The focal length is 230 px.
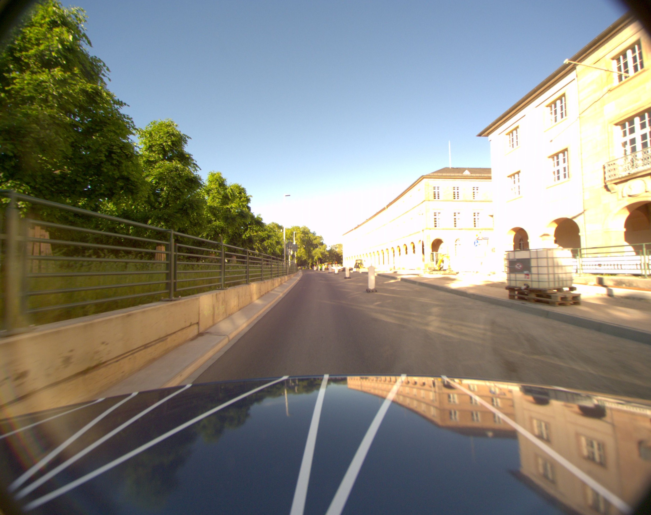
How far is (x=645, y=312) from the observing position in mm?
6459

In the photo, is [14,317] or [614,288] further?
[614,288]

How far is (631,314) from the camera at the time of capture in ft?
20.7

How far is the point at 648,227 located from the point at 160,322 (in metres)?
23.2

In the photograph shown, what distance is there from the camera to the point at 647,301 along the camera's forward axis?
7.30m

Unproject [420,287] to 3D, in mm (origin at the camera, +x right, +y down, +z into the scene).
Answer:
(5037, 1482, 12261)

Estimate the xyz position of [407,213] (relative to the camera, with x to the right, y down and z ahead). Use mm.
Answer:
(13941, -7962, 39450)

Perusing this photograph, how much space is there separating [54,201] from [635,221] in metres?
29.1

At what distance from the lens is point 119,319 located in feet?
11.8

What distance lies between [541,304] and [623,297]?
5039mm

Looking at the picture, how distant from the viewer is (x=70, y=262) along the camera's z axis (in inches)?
94.0

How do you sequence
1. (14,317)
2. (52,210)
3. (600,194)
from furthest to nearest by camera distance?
(600,194) > (52,210) > (14,317)

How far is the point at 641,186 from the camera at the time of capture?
11.2 metres

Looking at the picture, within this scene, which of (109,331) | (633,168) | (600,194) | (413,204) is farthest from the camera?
(413,204)

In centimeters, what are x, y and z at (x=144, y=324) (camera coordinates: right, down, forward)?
(-252, 88, 315)

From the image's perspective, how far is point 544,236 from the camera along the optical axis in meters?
16.2

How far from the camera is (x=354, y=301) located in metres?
8.89

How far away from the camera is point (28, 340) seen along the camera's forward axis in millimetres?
2427

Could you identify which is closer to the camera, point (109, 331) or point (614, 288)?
point (109, 331)

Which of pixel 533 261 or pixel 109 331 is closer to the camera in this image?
pixel 109 331

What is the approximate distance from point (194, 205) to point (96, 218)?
9.16m

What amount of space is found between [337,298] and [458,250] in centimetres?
3024

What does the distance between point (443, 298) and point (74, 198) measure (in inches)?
572
